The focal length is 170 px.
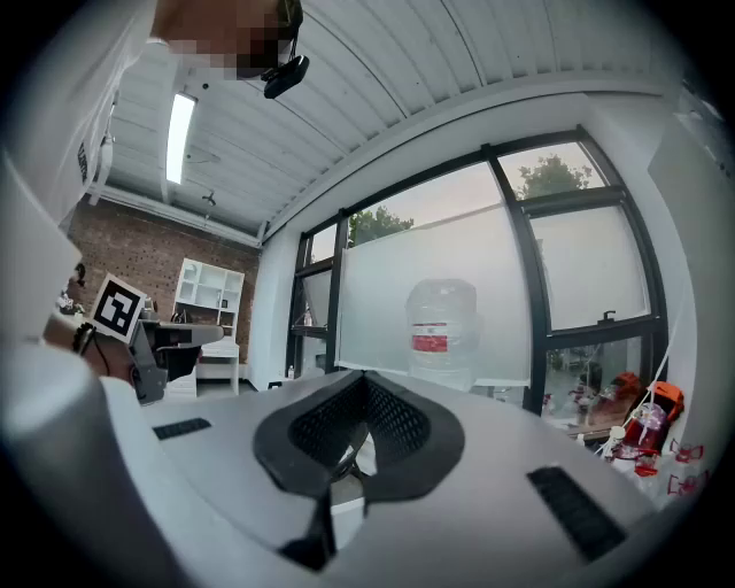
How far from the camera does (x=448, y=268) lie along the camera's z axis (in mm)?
1191

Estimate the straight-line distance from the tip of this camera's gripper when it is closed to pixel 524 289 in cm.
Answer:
120.2

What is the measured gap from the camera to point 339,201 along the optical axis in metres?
1.98

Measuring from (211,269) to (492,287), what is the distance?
3547 mm

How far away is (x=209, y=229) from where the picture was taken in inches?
86.59

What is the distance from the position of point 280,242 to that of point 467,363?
2.79m

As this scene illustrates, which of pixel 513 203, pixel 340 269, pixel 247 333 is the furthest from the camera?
pixel 247 333

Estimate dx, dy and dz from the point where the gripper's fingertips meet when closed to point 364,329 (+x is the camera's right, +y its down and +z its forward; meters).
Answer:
(-0.018, 0.330, 1.480)

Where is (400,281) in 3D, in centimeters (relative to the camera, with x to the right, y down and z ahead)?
(27.7, -5.2, 143.6)

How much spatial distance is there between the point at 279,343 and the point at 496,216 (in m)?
2.73

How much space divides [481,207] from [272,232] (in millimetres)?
3100

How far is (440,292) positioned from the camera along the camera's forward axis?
57.1 centimetres

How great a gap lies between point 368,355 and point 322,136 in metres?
2.17

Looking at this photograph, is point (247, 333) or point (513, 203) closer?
point (513, 203)

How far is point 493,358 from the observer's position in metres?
0.89

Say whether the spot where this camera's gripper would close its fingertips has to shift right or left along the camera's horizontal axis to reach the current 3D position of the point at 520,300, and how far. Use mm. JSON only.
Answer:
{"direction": "right", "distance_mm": 934}

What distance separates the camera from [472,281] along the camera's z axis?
106.3 cm

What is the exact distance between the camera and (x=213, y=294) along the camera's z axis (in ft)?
7.28

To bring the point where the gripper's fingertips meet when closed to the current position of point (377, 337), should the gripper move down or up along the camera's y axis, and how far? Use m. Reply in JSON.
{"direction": "down", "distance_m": 0.377}

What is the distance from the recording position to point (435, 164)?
4.408ft

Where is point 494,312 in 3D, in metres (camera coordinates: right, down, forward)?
(0.795, 0.156, 0.936)

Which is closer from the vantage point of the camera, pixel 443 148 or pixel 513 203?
pixel 513 203

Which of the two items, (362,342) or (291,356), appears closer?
(362,342)

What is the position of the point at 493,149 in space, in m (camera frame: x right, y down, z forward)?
(1.011, -1.110, 0.979)

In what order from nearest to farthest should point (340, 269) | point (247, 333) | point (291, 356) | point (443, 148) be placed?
point (443, 148) → point (340, 269) → point (291, 356) → point (247, 333)

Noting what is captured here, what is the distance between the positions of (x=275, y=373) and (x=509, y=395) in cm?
251.7

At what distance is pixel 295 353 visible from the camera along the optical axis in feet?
7.41
